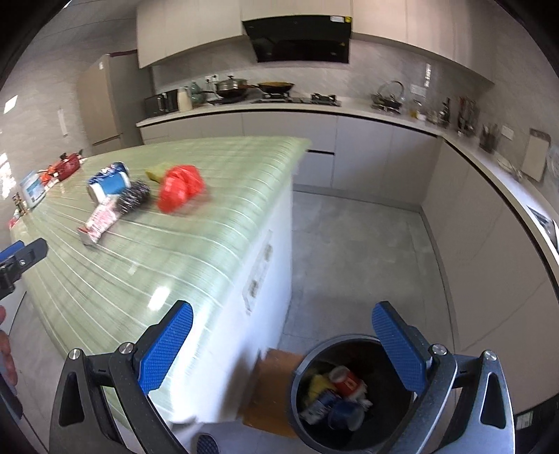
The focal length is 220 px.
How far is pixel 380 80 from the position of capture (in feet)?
4.537

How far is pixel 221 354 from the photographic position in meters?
0.320

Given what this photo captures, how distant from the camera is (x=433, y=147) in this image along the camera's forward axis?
122.3 centimetres

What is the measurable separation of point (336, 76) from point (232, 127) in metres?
1.067

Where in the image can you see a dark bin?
[307, 366]

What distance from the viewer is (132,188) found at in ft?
1.022

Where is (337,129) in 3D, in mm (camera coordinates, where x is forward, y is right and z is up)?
(1407, 417, 830)

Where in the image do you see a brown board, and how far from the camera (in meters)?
(270,388), 0.475 meters

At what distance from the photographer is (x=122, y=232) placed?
284 millimetres

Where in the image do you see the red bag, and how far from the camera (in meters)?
(180, 188), 0.305 meters

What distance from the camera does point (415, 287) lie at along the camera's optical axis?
114.3cm

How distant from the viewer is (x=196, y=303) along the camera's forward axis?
0.671 feet

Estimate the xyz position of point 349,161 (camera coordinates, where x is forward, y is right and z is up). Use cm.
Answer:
(156.2, 54.5, 63.3)

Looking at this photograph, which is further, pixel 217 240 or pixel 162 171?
pixel 162 171

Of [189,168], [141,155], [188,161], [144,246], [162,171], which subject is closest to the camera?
[144,246]

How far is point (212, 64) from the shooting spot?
1.594m

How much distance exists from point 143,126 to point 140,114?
0.280 metres

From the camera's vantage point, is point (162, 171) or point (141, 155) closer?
point (162, 171)

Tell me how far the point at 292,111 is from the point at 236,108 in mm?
466

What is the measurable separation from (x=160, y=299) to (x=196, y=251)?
7.5 cm
